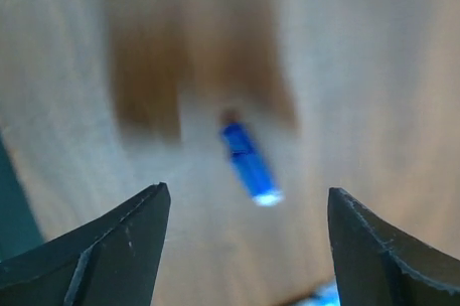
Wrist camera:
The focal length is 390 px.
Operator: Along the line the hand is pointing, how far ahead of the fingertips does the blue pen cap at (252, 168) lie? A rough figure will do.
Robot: 2 centimetres in the pointing direction.
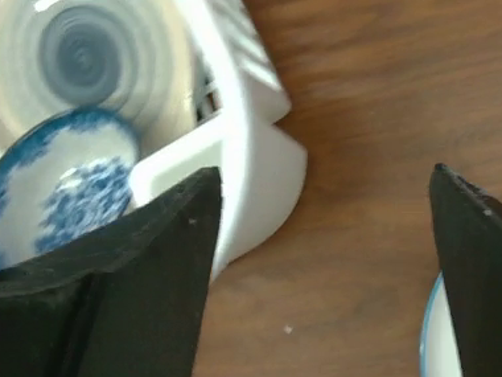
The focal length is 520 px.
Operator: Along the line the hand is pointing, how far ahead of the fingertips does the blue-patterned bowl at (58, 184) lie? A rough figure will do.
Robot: 11 centimetres in the pointing direction.
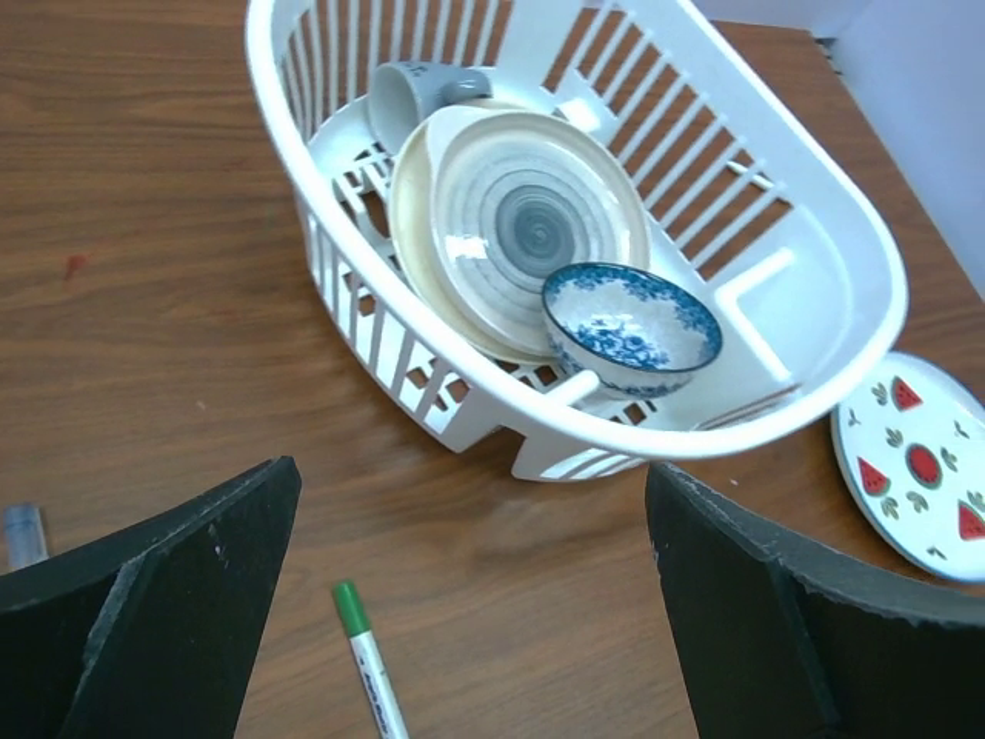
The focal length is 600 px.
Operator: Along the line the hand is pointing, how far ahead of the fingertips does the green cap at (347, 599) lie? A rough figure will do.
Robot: 5 centimetres in the pointing direction.
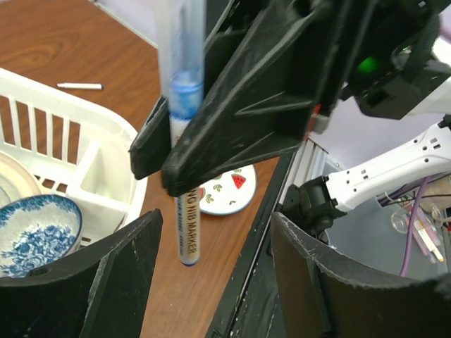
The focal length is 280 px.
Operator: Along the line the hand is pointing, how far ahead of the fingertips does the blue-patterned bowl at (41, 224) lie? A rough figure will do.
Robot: 11 centimetres in the pointing direction.
